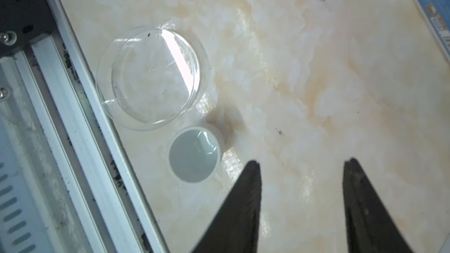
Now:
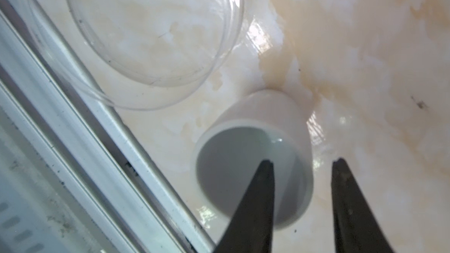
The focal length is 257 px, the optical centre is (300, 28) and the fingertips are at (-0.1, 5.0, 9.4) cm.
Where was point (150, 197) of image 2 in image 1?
[127, 202]
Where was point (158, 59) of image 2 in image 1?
[152, 108]
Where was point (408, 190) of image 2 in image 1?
[277, 182]
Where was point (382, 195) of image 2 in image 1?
[265, 186]
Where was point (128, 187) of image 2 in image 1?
[113, 192]
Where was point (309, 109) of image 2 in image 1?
[227, 135]
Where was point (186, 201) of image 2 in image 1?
[149, 203]
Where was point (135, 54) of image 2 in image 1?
[141, 105]
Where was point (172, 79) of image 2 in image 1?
[157, 119]
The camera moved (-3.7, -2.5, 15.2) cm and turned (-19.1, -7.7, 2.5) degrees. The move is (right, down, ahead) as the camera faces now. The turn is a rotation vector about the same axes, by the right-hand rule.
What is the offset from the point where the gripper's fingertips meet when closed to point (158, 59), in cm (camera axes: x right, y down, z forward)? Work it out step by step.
Match in image 1: (152, 108)
Lens distortion: small
With the camera's turn undone = (152, 108) rotated by (19.1, 7.7, -2.5) degrees = (202, 23)
Parallax in x = 202 - 158 = 44 px
Pixels from centre = 202 - 300 = -98 px
Depth = (focal length * move right - pixels from centre * move ahead) / parallax = (257 * (-3.7) - (-98) * 15.2) / 44 = (-950.9 - (-1489.6)) / 44 = 538.7 / 44 = 12.2 cm
Right of the camera = (x - centre x) * depth / focal length = (158 - 300) * 12.2 / 257 = -6.7 cm
Down from the camera = (y - centre y) * depth / focal length = (59 - 28) * 12.2 / 257 = 1.5 cm
From the fingertips = (right, down, depth) - fingertips = (-6.7, 1.5, 12.2) - (-0.1, 5.0, 9.4) = (-6.6, -3.5, 2.8) cm
Between the fingers? no
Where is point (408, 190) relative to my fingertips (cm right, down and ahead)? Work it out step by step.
Match in image 1: (277, 182)
Lens distortion: small
With the camera's turn undone = (277, 182) rotated by (19.1, 7.7, -2.5) degrees = (317, 82)
Parallax in y = 82 - 190 = -108 px
Pixels from centre = 82 - 28 = 54 px
Depth = (focal length * move down - pixels from centre * move ahead) / parallax = (257 * (-2.5) - 54 * 15.2) / (-108) = (-642.5 - 820.8) / (-108) = -1463.3 / (-108) = 13.5 cm
Right of the camera ≈ 5.7 cm
Down from the camera ≈ 8.0 cm
From the fingertips = (right, down, depth) - fingertips = (5.7, 8.0, 13.5) - (-0.1, 5.0, 9.4) = (5.8, 3.0, 4.1) cm
Between the fingers? no
